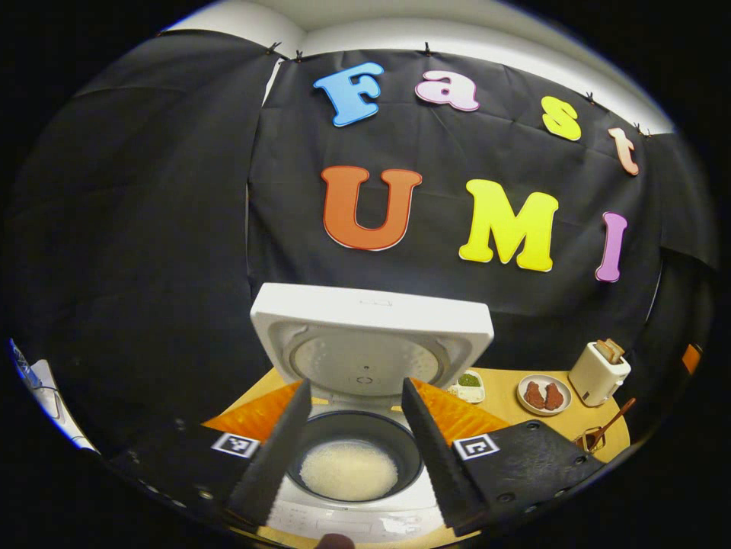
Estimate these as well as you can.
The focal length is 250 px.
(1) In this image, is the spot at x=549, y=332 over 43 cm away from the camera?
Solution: Yes
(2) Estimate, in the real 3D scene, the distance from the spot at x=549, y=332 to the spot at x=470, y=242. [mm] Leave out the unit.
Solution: 476
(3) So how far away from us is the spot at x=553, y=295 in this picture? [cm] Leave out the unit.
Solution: 63.2
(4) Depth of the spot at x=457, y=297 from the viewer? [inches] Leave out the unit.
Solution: 28.5
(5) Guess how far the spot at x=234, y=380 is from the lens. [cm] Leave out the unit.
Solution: 79.5
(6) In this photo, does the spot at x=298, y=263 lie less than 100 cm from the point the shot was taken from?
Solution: Yes
